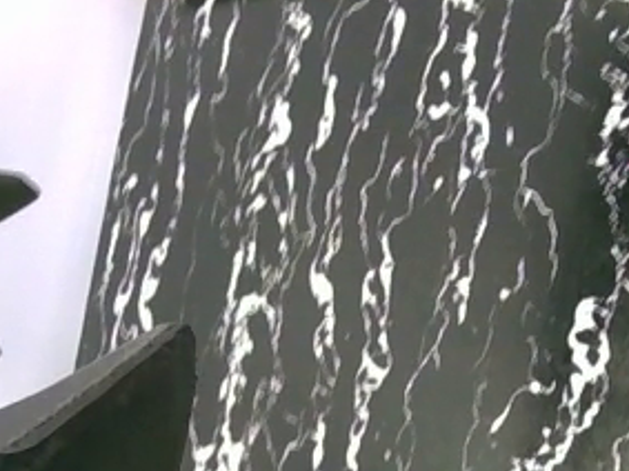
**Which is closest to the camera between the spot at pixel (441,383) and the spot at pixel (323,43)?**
The spot at pixel (441,383) is nearer the lens.

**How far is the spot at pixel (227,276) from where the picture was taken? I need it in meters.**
It's about 0.704 m away.

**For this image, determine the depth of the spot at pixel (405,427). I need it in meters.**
It's roughly 0.544 m from the lens.

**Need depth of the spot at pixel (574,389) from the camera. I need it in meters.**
The depth is 0.457 m.

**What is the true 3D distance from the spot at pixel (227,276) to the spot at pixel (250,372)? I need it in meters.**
Close to 0.082 m.

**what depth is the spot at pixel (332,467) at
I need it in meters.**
That's 0.586 m.

